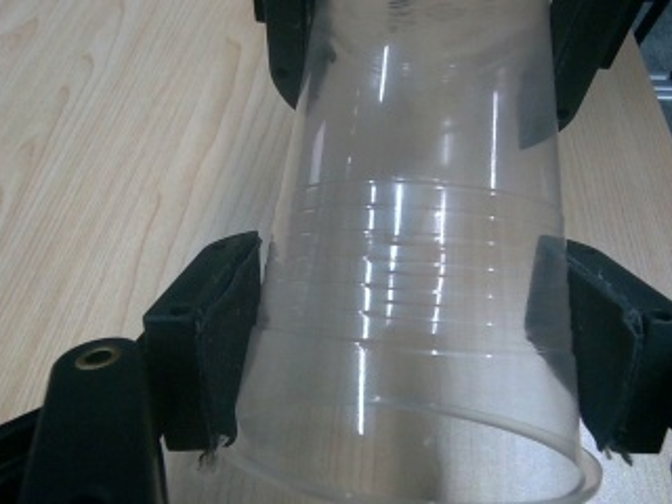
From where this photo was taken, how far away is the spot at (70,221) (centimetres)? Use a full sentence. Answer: The depth of the spot at (70,221) is 23.5 cm.
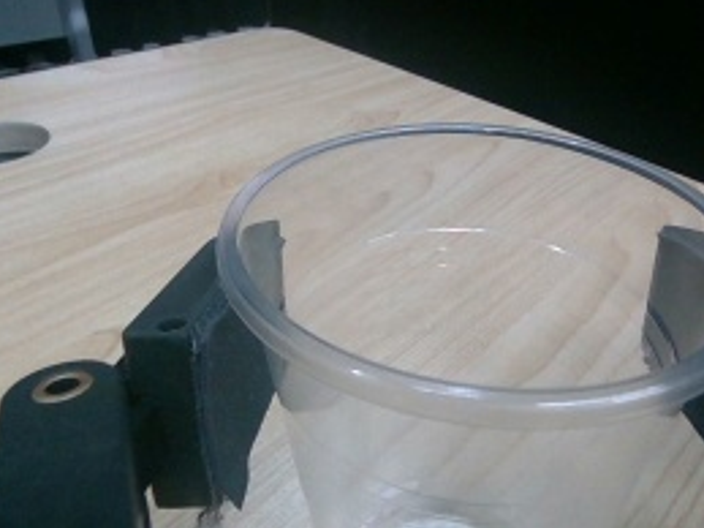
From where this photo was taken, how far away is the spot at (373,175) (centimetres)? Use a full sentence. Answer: The depth of the spot at (373,175) is 9.8 cm.
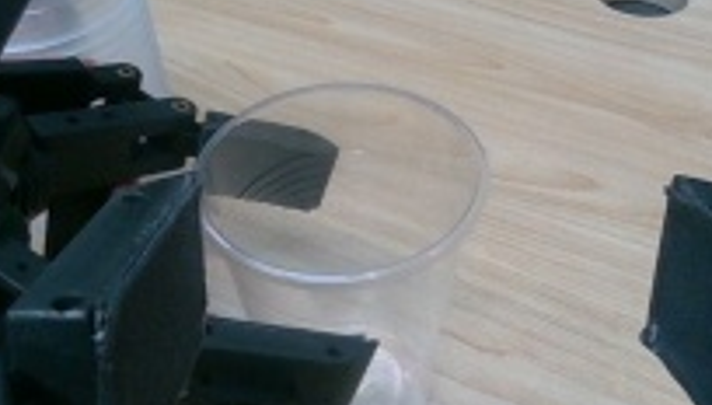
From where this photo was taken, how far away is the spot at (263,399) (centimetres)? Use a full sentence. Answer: The depth of the spot at (263,399) is 16.0 cm.
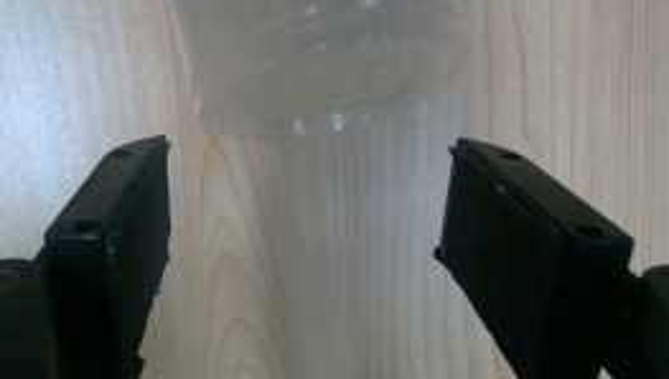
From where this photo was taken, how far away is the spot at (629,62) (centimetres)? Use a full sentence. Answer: The depth of the spot at (629,62) is 24.5 cm.
